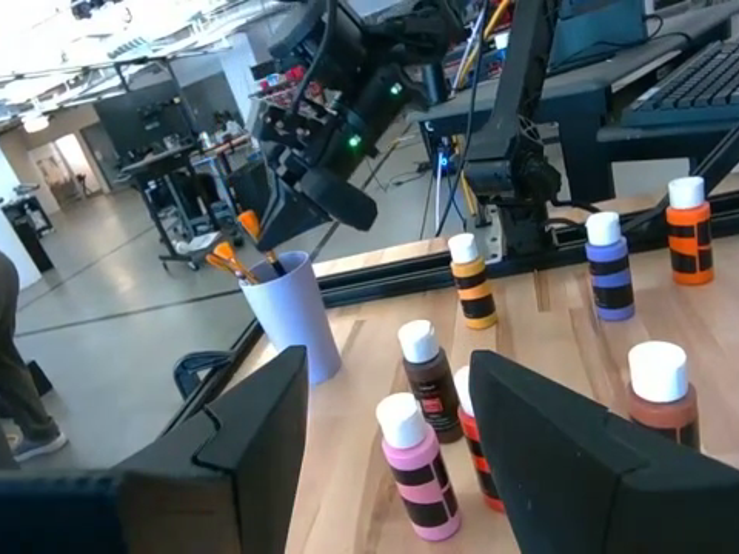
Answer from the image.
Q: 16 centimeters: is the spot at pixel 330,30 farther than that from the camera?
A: yes
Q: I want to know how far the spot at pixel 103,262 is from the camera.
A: 504.3 centimeters
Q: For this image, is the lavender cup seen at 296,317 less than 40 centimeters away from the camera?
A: no
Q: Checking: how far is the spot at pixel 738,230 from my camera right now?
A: 54.6 centimeters
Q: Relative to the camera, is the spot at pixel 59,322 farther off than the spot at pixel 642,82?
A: yes
